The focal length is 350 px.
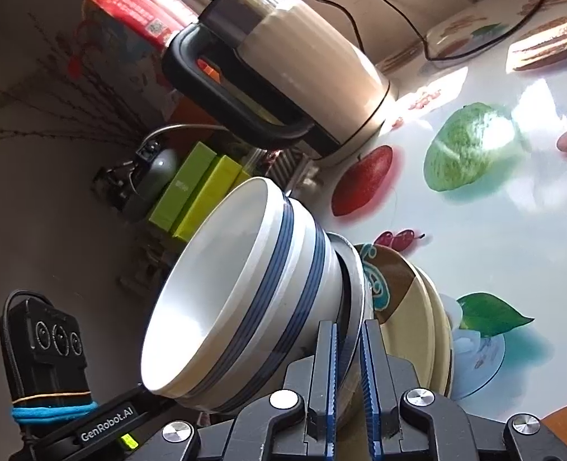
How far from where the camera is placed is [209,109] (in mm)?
312

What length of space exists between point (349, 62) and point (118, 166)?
1.466 ft

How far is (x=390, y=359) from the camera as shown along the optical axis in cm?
9.2

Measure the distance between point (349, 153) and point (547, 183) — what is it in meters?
0.250

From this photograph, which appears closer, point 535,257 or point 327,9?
point 535,257

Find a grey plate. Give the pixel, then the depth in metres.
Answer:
(355, 281), 0.141 metres

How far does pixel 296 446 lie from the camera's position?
0.067 m

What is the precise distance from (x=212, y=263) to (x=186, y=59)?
0.209 meters

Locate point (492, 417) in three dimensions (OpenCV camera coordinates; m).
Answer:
(0.085, 0.080, 0.110)

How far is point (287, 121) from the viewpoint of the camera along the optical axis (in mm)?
359

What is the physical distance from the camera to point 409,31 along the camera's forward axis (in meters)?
0.456

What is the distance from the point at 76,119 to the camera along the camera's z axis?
2.750 ft

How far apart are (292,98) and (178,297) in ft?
0.801

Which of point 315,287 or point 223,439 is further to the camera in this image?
point 315,287

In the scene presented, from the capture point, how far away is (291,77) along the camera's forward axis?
33.4cm

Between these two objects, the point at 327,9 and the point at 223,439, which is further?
the point at 327,9

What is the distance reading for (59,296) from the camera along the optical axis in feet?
3.069

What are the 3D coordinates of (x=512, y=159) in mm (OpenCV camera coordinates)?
(139, -46, 175)
